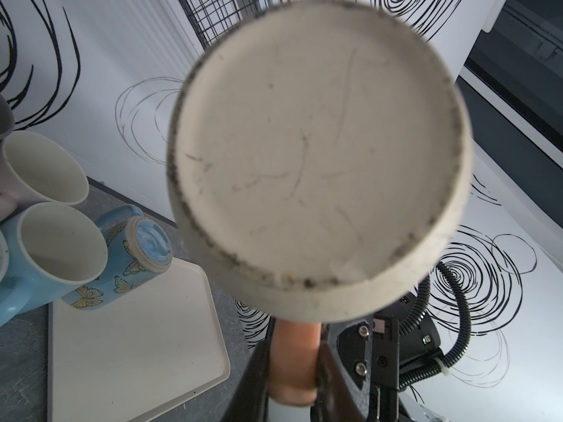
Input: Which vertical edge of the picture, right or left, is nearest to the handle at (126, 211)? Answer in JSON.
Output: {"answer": "left"}
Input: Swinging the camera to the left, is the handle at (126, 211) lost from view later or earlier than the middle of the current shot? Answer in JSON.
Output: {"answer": "later"}
